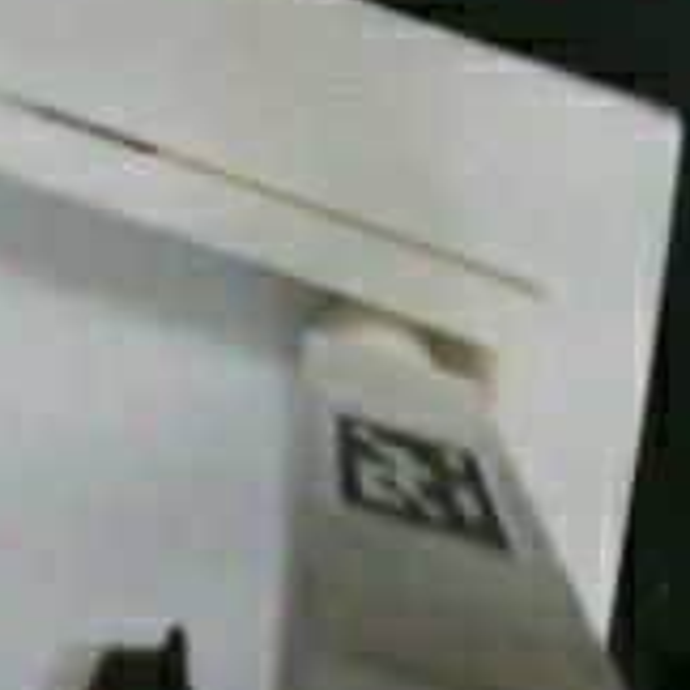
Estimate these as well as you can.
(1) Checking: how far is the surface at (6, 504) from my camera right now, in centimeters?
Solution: around 15 centimeters
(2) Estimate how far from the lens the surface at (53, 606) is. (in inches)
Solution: around 6 inches
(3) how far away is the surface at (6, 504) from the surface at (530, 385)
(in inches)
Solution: around 4 inches
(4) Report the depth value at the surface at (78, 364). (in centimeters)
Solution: around 14 centimeters
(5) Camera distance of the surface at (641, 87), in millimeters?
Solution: around 143 millimeters
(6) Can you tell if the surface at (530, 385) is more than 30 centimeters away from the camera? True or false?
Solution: false
